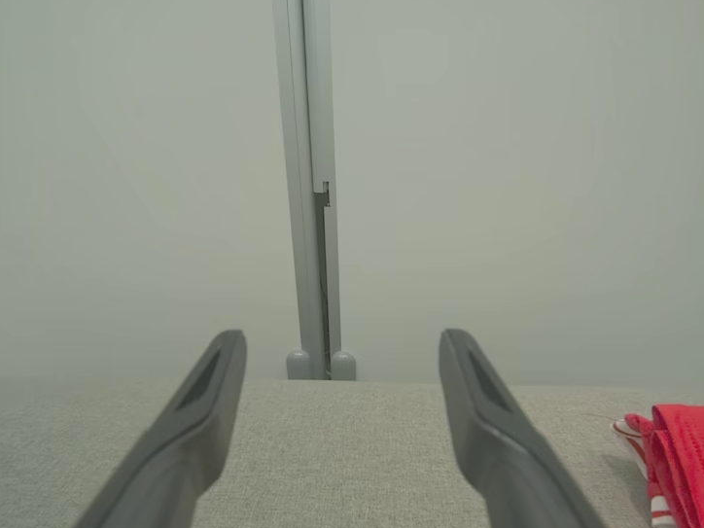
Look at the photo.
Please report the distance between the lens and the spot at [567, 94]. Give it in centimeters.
62.3 centimeters.

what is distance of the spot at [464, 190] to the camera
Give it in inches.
26.3 inches.

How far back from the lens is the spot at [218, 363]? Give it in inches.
3.6 inches.

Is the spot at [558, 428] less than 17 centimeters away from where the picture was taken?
No.

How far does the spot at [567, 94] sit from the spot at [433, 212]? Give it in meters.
0.216 meters.

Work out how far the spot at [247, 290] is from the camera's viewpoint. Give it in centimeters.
74.0 centimeters.

